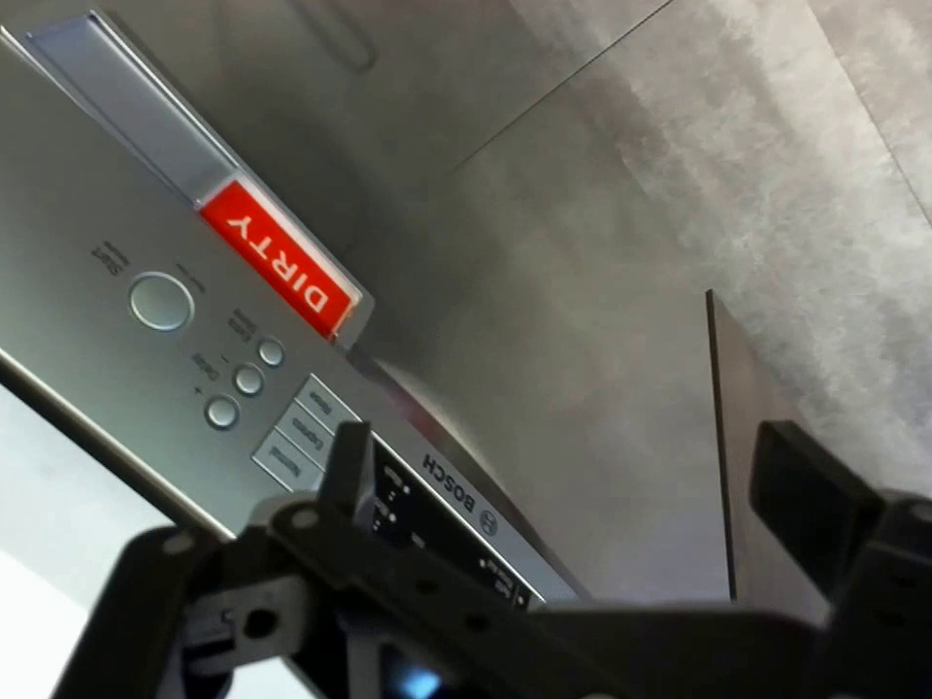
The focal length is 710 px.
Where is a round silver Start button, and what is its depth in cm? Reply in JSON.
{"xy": [162, 300], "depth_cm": 25.1}
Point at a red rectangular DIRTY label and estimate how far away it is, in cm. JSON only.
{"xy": [281, 257], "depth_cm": 31.4}
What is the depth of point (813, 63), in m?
0.743
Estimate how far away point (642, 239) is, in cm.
90.1
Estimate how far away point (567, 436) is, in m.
1.114
